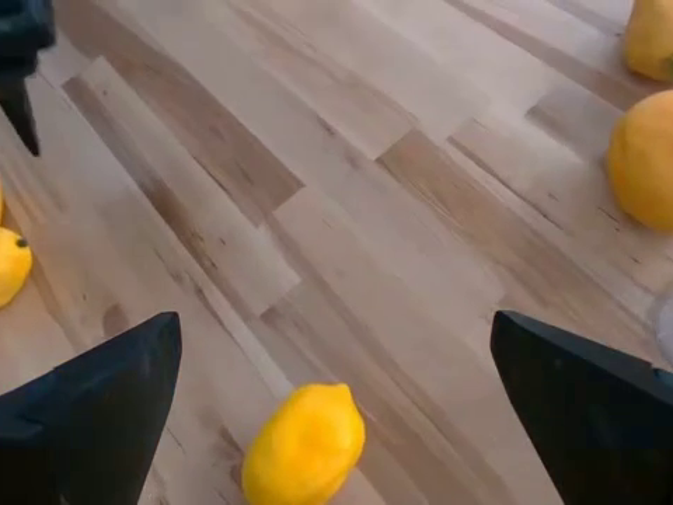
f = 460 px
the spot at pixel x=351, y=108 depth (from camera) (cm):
32.8
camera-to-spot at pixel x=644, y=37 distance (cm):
28.1
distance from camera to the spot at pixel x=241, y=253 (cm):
29.5
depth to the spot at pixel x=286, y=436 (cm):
20.8
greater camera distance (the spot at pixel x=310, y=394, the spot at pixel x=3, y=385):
spot at pixel x=3, y=385
